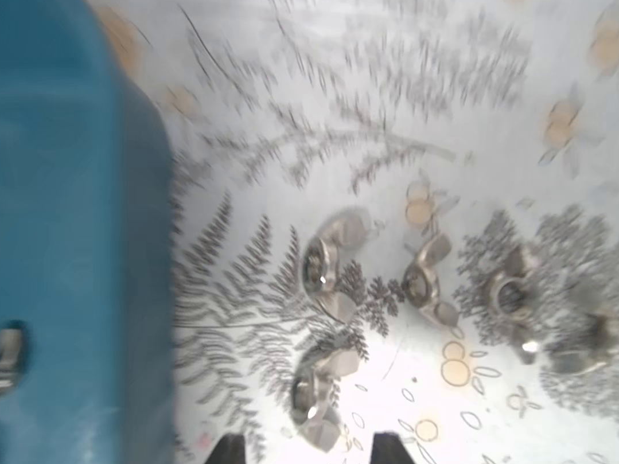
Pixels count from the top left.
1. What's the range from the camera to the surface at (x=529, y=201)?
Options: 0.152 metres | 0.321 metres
0.152 metres
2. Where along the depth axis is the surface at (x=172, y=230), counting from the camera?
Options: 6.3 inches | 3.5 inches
6.3 inches
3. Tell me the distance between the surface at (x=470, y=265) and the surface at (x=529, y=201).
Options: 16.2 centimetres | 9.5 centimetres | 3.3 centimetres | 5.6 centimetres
3.3 centimetres
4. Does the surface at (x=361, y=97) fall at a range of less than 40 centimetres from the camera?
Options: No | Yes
Yes
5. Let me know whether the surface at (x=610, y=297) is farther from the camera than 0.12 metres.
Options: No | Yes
Yes
